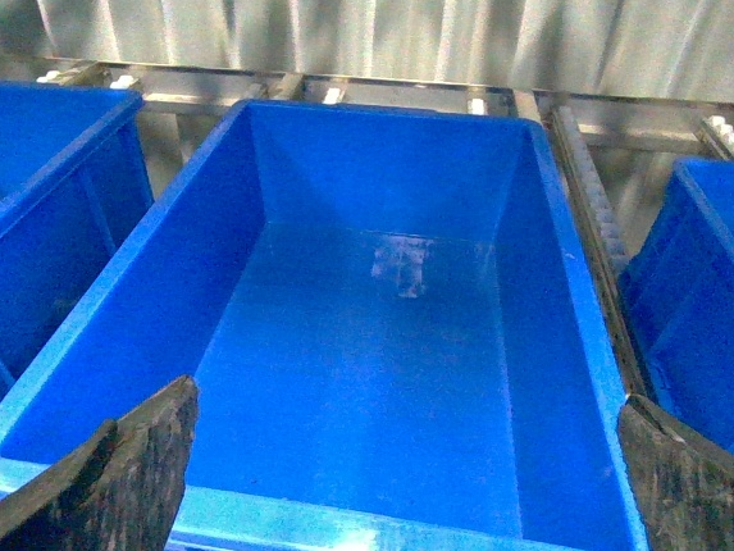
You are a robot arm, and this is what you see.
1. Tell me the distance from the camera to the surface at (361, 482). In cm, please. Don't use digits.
forty-two centimetres
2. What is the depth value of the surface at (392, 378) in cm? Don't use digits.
fifty-one centimetres
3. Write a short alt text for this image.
An empty blue bin seen from above, between a gripper's two dark fingers.
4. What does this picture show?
It shows an empty blue bin with parts of other blue bins on either side, metal rails and a corrugated silvery surface behind, and dark, textured gripper fingers at the lower edges.
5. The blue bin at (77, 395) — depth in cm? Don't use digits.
thirty-one centimetres
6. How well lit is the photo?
Brightly and fairly evenly lit
